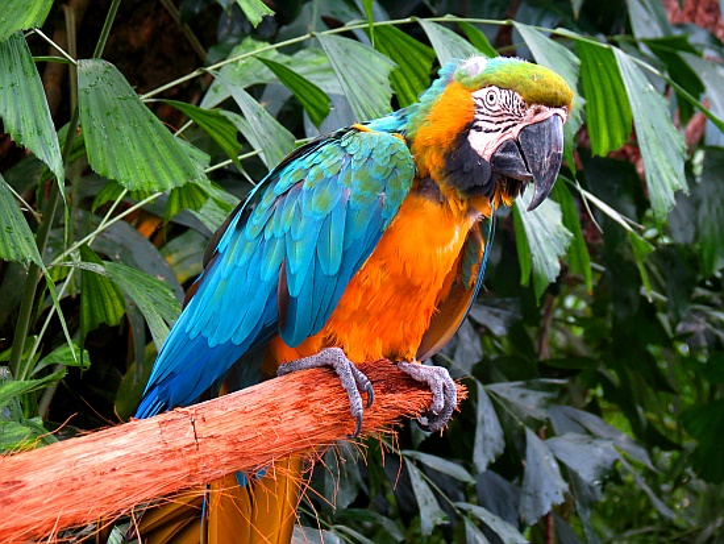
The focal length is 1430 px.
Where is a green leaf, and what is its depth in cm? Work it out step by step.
Location: (654, 137)
Opposite edges: (619, 49), (673, 206)
Size in pixels = √((673 − 619)² + (206 − 49)²) = 166 px
Real size ≈ 18.0 cm
Depth = focal length × real size ÷ size in pixels = 1430 × 18.0 ÷ 166 = 155.1 cm
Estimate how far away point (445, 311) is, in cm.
148.8
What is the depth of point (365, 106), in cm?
146.6
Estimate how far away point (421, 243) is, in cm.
135.1
